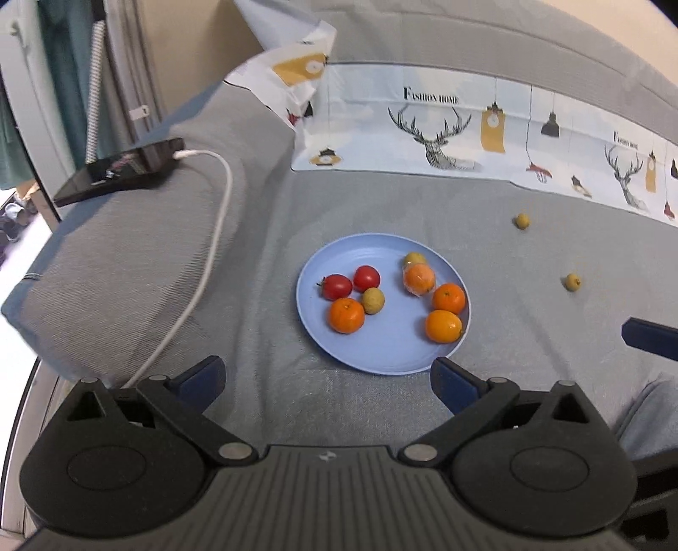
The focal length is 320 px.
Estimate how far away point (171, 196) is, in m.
0.251
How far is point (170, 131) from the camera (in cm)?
30.0
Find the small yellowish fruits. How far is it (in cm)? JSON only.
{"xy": [373, 300], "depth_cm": 34.1}
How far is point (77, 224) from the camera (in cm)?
20.8
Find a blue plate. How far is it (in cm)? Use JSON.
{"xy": [373, 364], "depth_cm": 30.8}
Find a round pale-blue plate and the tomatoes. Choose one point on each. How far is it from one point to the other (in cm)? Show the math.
Round pale-blue plate: pixel (394, 360), depth ≈ 31.2 cm
Tomatoes: pixel (336, 286), depth ≈ 34.9 cm
Gap across the image ≈ 9.6 cm
Depth gap = 34.9 - 31.2 = 3.7 cm
Total distance = sqrt(gap across the image^2 + depth gap^2) = sqrt(9.6^2 + 3.7^2) = 10.3 cm
